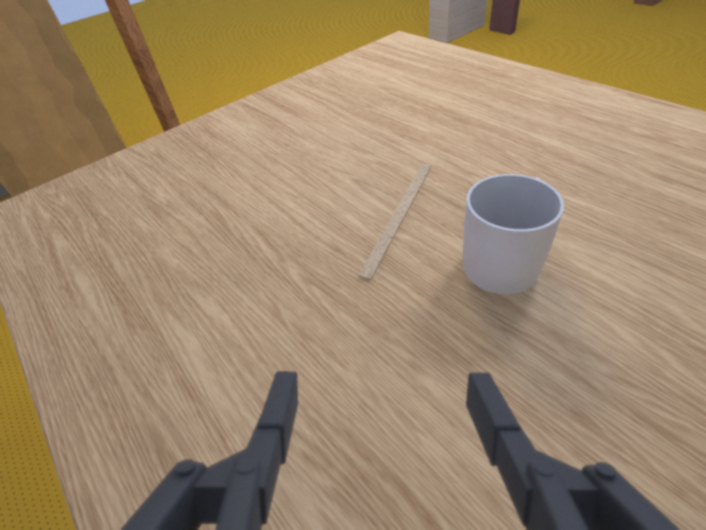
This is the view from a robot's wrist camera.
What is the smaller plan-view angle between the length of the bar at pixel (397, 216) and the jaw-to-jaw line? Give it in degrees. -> 66 degrees.
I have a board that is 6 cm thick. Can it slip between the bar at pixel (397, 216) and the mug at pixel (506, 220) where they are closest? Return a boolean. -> True
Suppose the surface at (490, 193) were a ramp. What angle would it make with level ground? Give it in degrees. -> 90 degrees.
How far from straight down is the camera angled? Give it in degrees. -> 44 degrees.
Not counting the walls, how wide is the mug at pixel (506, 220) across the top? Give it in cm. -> 7 cm.
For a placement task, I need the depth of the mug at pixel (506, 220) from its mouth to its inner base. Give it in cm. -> 8 cm.
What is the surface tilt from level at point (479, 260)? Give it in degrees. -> 87 degrees.
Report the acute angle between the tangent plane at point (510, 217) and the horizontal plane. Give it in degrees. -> 87 degrees.
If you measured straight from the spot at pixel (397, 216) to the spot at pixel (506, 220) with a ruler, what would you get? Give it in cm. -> 12 cm.
